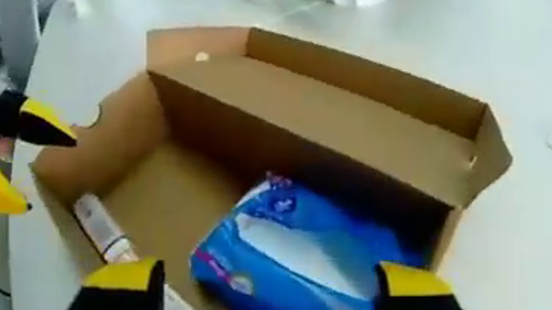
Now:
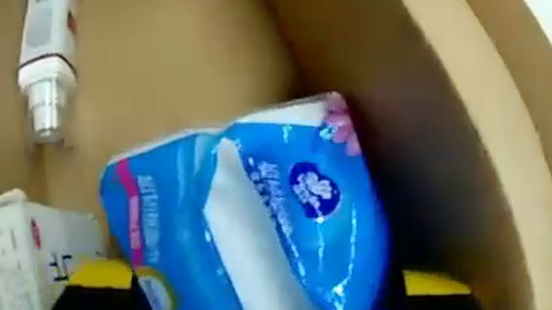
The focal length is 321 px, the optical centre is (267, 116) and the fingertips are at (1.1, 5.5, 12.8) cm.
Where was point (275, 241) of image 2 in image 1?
[281, 229]
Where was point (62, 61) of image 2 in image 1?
[126, 238]
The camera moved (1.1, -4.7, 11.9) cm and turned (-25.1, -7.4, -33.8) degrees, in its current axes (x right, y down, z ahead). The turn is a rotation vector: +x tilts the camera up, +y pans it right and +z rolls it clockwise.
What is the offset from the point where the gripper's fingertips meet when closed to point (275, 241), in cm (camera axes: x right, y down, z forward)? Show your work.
In image 1: (281, 229)
Lens distortion: small
With the camera's turn undone = (281, 229) rotated by (25.1, 7.4, 33.8) degrees = (297, 93)
Disparity in y = 93 - 241 = -148 px
Pixels from centre = 93 - 116 = -23 px
Depth = (focal length · move down - pixels from centre · move ahead) / disparity = (321 · (-4.7) - (-23) · 11.9) / (-148) = (-1508.7 - (-273.7)) / (-148) = -1235 / (-148) = 8.3 cm
Right of the camera = (x - centre x) · depth / focal length = (275 - 267) · 8.3 / 321 = 0.2 cm
Down from the camera = (y - centre y) · depth / focal length = (241 - 116) · 8.3 / 321 = 3.2 cm
Offset = (right, down, depth) - fingertips = (0.2, 3.2, 8.3) - (1.1, 5.5, 12.8) = (-0.9, -2.3, -4.5) cm
Between the fingers? no
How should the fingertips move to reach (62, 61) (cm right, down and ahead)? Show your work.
In image 1: (126, 238)
Lens distortion: large, but it mostly cancels out here
With the camera's turn undone = (126, 238) rotated by (25.1, 7.4, 33.8) degrees = (172, 17)
Disparity in x = 172 - 62 = 110 px
Pixels from centre = 172 - 267 = -95 px
Depth = (focal length · move right - pixels from centre · move ahead) / disparity = (321 · 1.1 - (-95) · 11.9) / 110 = (353.1 - (-1130.5)) / 110 = 1483.6 / 110 = 13.5 cm
Right of the camera ≈ -10.2 cm
Down from the camera ≈ -2.8 cm
Offset = (right, down, depth) - fingertips = (-10.2, -2.8, 13.5) - (1.1, 5.5, 12.8) = (-11.3, -8.3, 0.7) cm
Between the fingers? no
